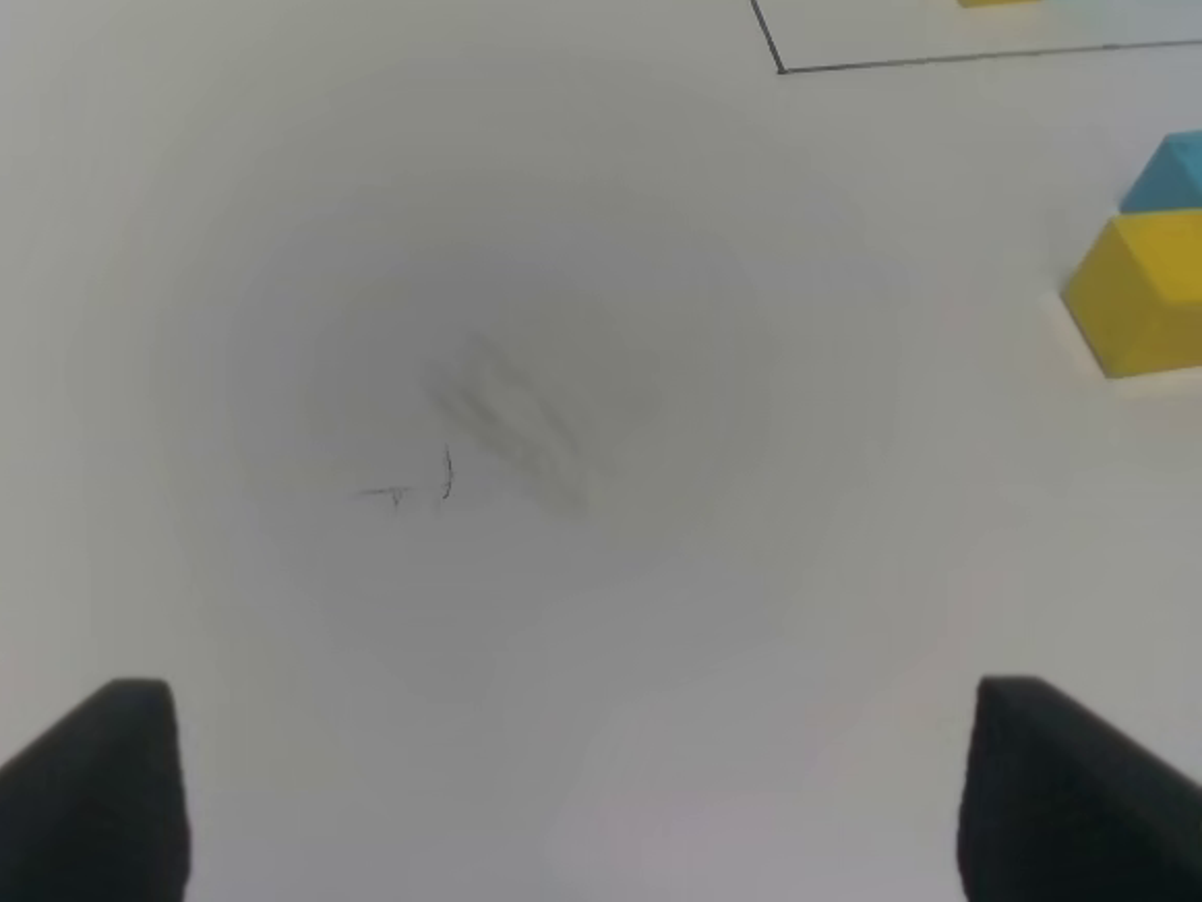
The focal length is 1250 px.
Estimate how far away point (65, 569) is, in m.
0.371
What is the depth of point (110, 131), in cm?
47.7
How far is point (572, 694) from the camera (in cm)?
35.9
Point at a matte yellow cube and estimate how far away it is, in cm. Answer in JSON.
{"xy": [1134, 292], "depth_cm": 42.3}
